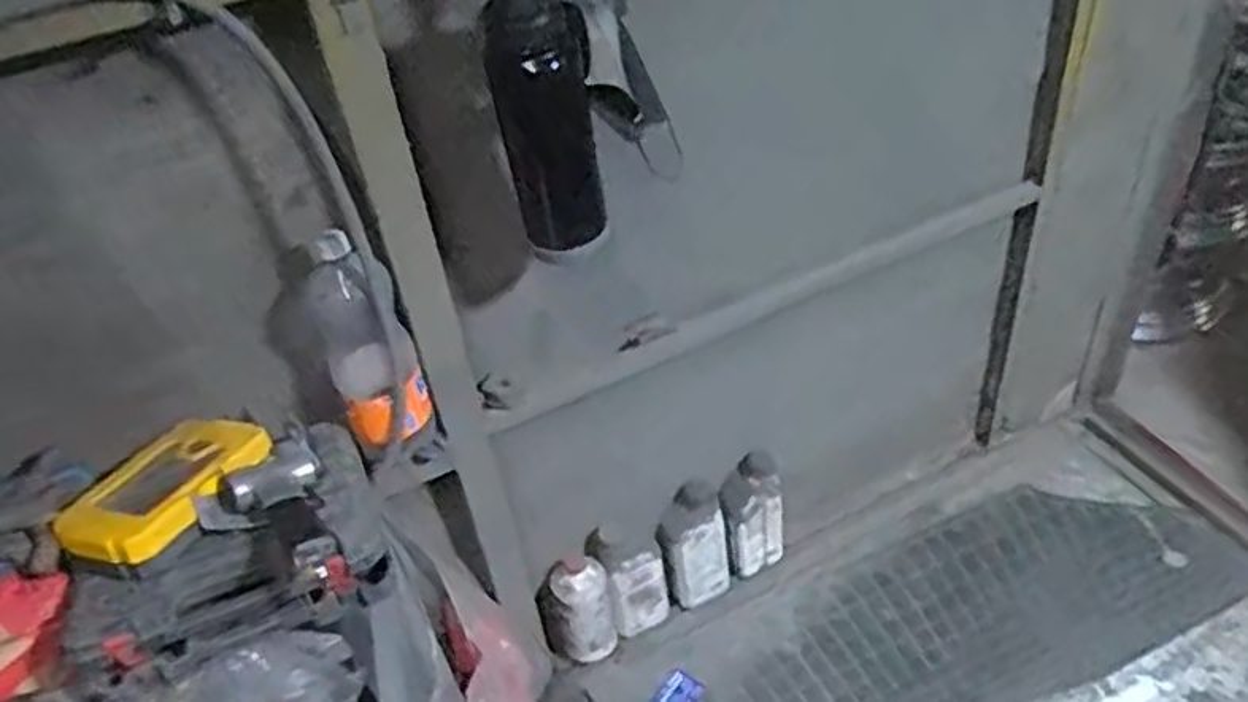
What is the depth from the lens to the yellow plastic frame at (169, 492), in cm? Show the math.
Edge pixels: (79, 559), (251, 421)
Actual size across the view ≈ 21.2 cm
Size in the image = √((251 − 79)² + (559 − 421)²) = 221 px
Focal length ≈ 940 px
Depth = focal length × actual size ÷ size in the image = 940 × 21.2 ÷ 221 = 90.2 cm
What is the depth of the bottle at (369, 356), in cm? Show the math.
Edge pixels: (327, 229), (406, 442)
Actual size across the view ≈ 24.7 cm
Size in the image = √((406 − 327)² + (442 − 229)²) = 227 px
Depth = focal length × actual size ÷ size in the image = 940 × 24.7 ÷ 227 = 102.3 cm
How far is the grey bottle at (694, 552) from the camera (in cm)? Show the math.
Edge pixels: (680, 486), (708, 601)
Actual size across the view ≈ 18.4 cm
Size in the image = √((708 − 680)² + (601 − 486)²) = 118 px
Depth = focal length × actual size ÷ size in the image = 940 × 18.4 ÷ 118 = 146.6 cm
